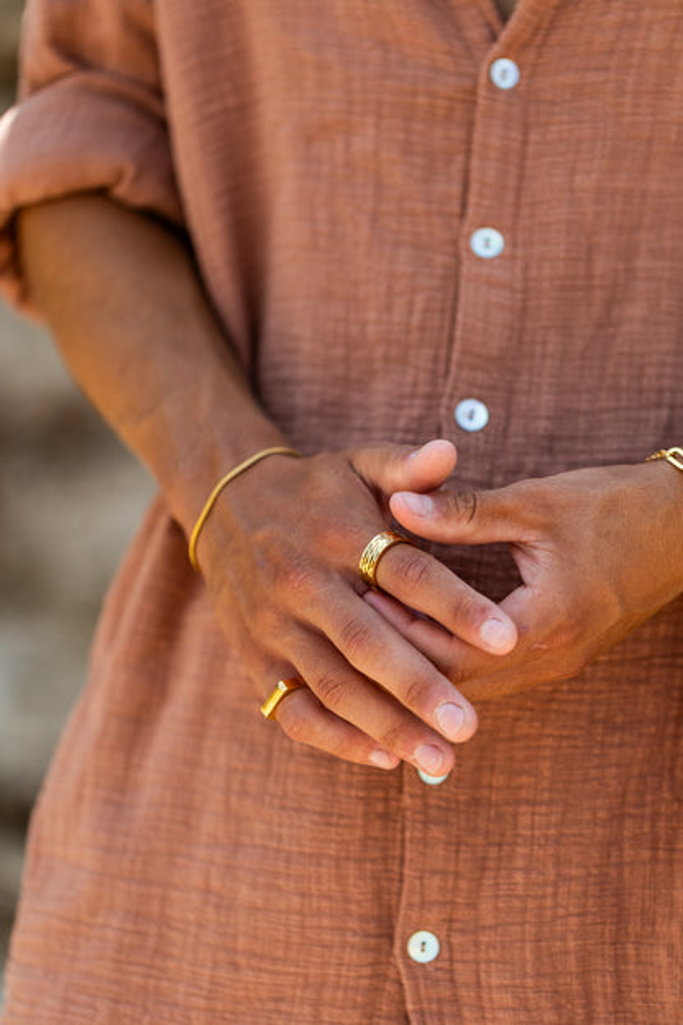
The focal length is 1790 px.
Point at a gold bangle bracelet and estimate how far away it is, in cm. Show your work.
Position in the image: (220, 488)
Edges: (187, 554), (276, 445)
Apparent size = sqrt((276 - 187)**2 + (554 - 445)**2) = 141 px
Actual size ~ 6.5 cm
Depth = focal length * actual size / apparent size = 1790 * 6.5 / 141 = 82.5 cm
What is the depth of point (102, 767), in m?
0.887
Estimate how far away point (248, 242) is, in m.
0.923
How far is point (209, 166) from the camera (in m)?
0.912
